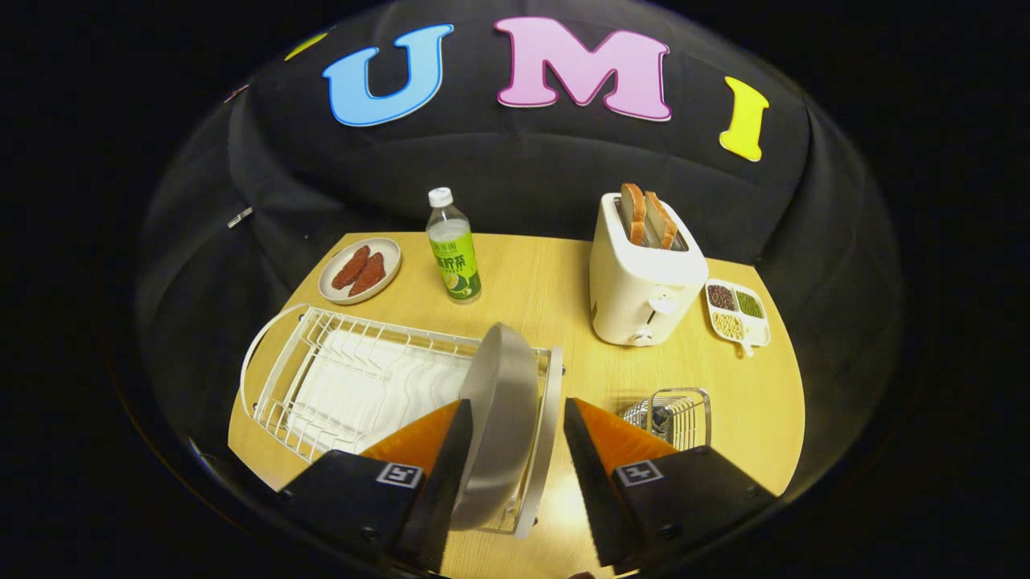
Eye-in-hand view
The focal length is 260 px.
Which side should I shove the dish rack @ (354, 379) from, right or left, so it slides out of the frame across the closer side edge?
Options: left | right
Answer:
right
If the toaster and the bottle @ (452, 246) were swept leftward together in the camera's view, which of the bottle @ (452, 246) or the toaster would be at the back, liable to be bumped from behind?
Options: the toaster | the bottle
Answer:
the toaster
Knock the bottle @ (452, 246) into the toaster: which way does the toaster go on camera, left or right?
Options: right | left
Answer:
right
